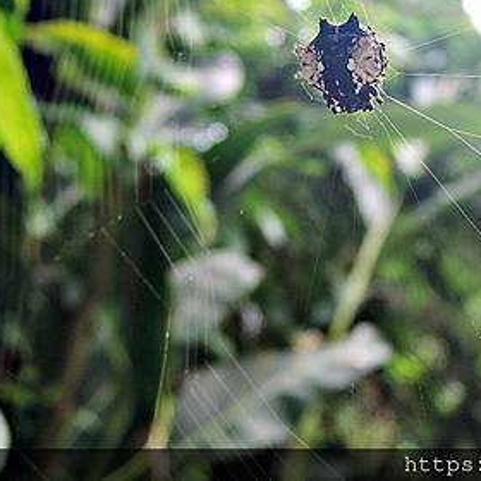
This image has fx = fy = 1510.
> How far into the scene is the broad green leaf at <268, 392>, counting from the camera? [inches]
31
